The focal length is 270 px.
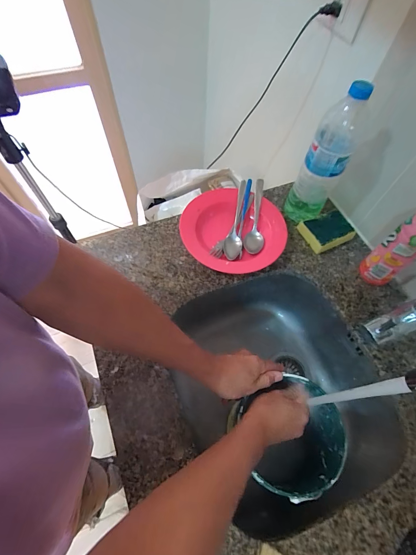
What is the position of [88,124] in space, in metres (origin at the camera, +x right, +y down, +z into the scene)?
(-0.443, -0.568, 1.000)

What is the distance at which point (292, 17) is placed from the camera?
1.340 feet

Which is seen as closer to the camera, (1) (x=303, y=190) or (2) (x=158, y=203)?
(1) (x=303, y=190)

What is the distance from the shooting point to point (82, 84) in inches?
34.76

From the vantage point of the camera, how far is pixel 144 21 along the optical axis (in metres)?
0.56

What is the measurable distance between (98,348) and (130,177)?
0.93 m

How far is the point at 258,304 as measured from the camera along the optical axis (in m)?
0.71

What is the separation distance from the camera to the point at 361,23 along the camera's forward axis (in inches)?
17.60

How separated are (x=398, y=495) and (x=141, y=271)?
0.53 metres

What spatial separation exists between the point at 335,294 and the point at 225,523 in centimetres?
40.8

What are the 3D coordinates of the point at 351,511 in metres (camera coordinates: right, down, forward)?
(0.197, 0.323, 0.371)

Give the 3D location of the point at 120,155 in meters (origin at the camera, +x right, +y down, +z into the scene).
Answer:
(-0.361, -0.504, 1.115)

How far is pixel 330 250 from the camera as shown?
572 mm

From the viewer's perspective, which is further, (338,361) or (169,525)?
(338,361)

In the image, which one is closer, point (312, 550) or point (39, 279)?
point (39, 279)

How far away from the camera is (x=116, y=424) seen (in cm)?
41.0

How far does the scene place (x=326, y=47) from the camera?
1.640ft

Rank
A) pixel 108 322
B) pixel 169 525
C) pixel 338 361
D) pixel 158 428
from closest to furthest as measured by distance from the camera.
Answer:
pixel 169 525
pixel 108 322
pixel 158 428
pixel 338 361

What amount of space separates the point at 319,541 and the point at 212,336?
434 millimetres

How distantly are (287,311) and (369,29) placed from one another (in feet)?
1.86

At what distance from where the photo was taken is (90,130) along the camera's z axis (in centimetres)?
101.6

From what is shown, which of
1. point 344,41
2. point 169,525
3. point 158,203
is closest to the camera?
point 169,525

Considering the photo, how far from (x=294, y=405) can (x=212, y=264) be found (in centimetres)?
27.4
